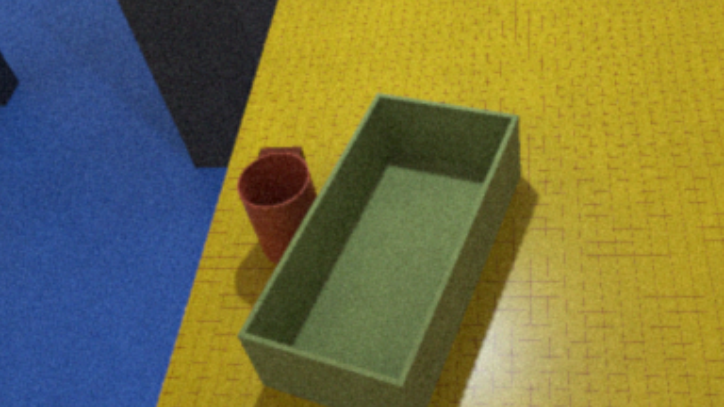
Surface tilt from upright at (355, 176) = 0°
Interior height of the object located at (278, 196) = 7.6 cm
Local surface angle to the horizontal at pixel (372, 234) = 0°
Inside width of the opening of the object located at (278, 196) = 5.9 cm
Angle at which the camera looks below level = 48°
